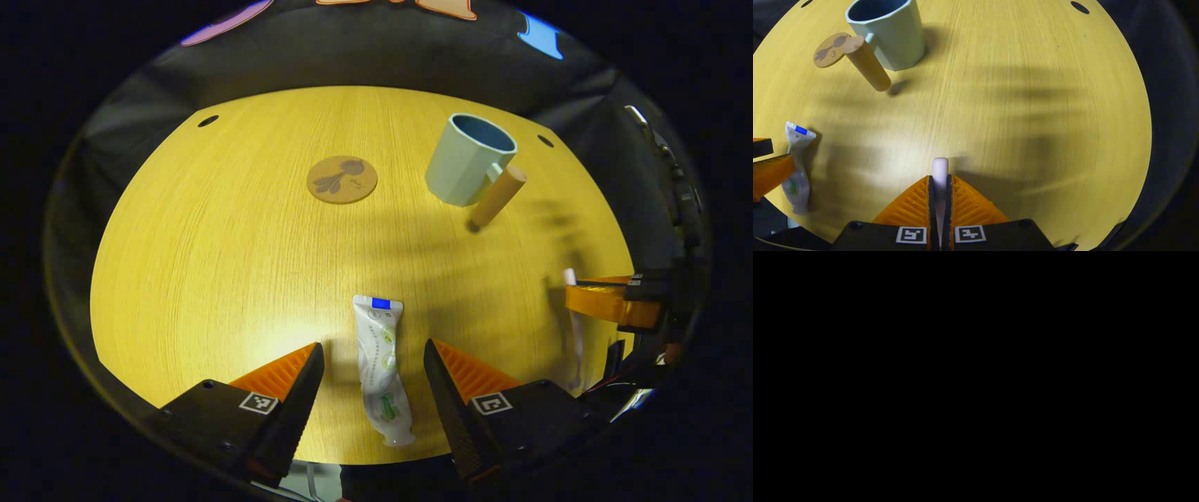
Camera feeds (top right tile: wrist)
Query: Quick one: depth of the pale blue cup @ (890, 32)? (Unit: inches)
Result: approx. 5 inches
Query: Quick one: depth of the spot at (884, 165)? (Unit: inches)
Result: approx. 7 inches
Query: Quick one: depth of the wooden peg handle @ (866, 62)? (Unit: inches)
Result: approx. 5 inches
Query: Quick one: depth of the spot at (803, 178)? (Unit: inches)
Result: approx. 5 inches
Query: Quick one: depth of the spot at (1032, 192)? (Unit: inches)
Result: approx. 7 inches
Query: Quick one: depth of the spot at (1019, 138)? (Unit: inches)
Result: approx. 8 inches
